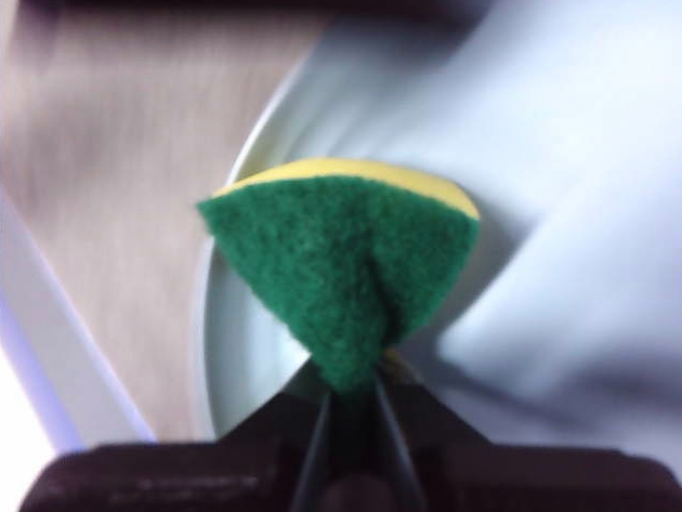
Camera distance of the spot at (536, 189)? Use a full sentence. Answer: The camera is separated from the spot at (536, 189) by 15.5 cm.
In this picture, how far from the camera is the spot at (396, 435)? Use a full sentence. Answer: The estimated depth of the spot at (396, 435) from the camera is 8.6 cm.
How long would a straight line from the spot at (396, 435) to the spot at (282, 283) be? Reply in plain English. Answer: Straight-line distance, the spot at (396, 435) to the spot at (282, 283): 4.8 cm.
